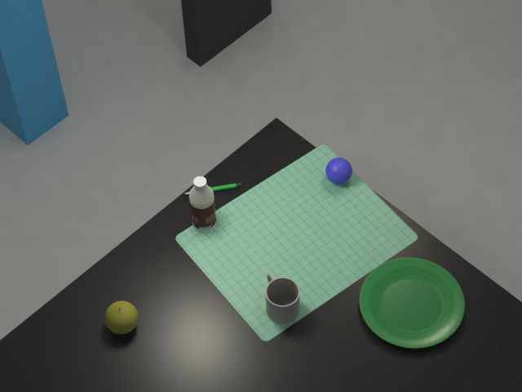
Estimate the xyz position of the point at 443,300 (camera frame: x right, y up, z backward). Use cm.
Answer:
(42.5, -24.3, -288.8)

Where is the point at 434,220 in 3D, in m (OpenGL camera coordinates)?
(0.561, -0.080, -4.005)

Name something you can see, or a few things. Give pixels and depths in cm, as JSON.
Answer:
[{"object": "ball", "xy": [338, 171], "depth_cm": 304.4}, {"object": "bottle", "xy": [202, 206], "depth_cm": 292.4}]

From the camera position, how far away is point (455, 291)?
2.890 m

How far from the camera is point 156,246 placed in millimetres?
3000

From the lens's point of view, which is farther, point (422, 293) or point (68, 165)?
point (68, 165)

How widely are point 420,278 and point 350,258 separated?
0.572 feet

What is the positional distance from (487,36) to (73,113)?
1.504m

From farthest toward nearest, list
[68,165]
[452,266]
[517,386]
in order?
[68,165] → [452,266] → [517,386]

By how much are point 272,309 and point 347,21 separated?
193.8 cm

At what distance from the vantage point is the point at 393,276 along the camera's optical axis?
9.597 feet

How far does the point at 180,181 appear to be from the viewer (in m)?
4.119

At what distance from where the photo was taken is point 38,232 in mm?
4013

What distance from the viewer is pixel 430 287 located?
2.910m

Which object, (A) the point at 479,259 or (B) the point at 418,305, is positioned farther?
(A) the point at 479,259

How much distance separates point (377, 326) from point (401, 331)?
0.188 feet

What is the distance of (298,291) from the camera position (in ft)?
9.276

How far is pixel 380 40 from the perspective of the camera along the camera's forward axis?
446.5 cm
